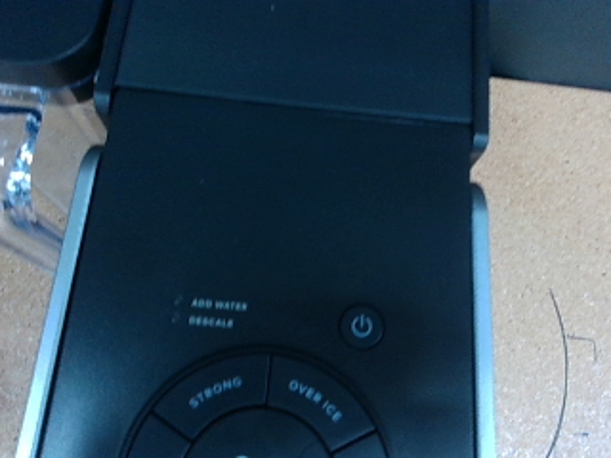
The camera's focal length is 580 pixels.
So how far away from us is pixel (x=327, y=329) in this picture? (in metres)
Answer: around 0.157 m
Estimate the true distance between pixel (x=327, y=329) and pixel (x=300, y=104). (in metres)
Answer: around 0.069 m
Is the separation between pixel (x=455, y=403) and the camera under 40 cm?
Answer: yes
